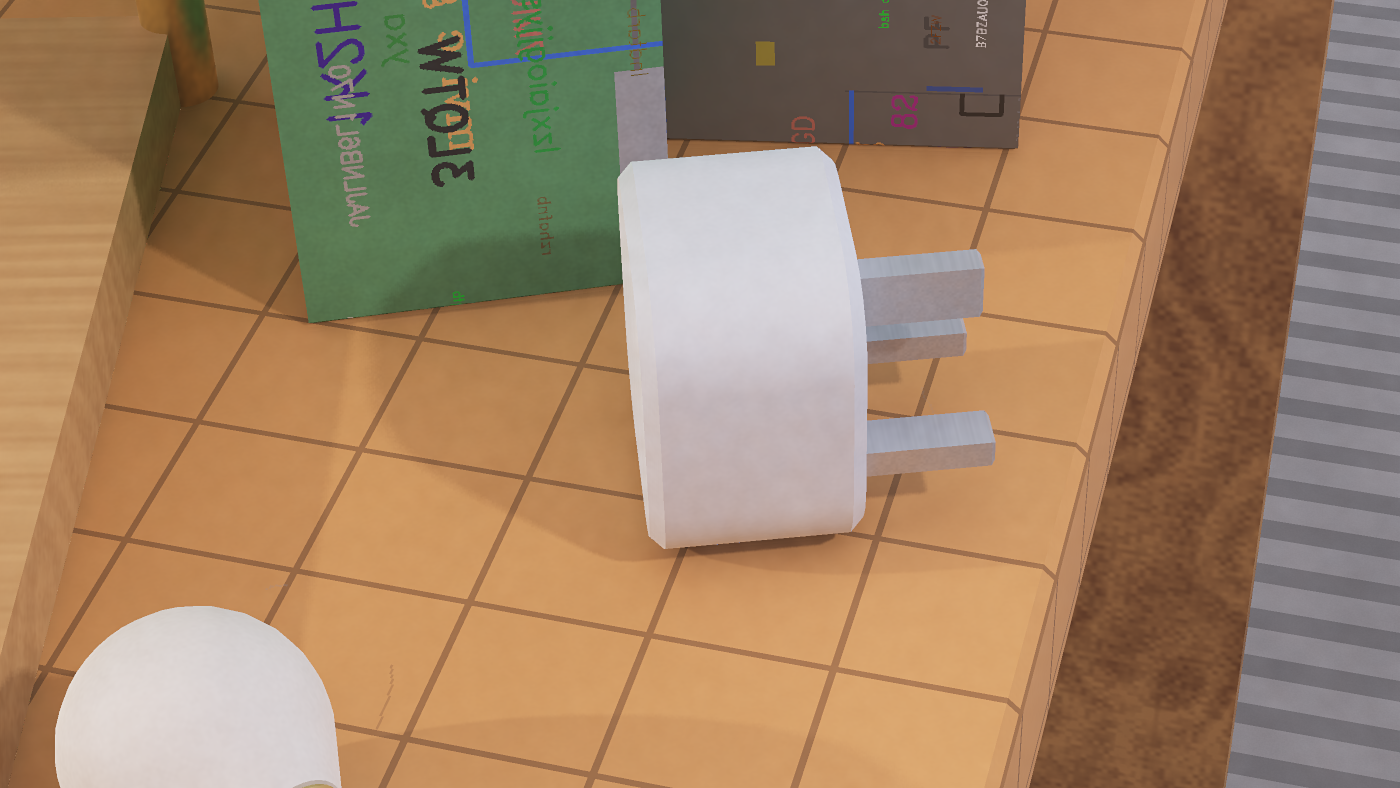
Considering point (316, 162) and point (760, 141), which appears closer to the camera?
point (316, 162)

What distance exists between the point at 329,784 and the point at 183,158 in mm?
152

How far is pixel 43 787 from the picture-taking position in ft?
1.15

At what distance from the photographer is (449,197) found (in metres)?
0.40

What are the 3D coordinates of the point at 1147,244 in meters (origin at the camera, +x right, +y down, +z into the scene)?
(0.067, -0.022, 0.429)

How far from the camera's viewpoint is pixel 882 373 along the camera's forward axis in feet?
1.32

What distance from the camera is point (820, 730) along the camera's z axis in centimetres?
35.2

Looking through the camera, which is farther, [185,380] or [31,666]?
[185,380]

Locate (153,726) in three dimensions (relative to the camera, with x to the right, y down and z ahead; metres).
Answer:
(-0.060, 0.037, 0.316)

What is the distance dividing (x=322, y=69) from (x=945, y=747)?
124mm

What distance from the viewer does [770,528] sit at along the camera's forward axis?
366 mm

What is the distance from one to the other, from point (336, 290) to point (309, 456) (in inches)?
1.14

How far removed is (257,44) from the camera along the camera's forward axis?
468 mm

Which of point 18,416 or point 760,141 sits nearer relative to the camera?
point 18,416

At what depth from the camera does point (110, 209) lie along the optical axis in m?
0.41

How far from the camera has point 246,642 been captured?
0.33 meters

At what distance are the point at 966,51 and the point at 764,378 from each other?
98 mm

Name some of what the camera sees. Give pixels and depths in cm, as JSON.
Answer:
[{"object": "plug", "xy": [776, 348], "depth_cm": 34.8}]
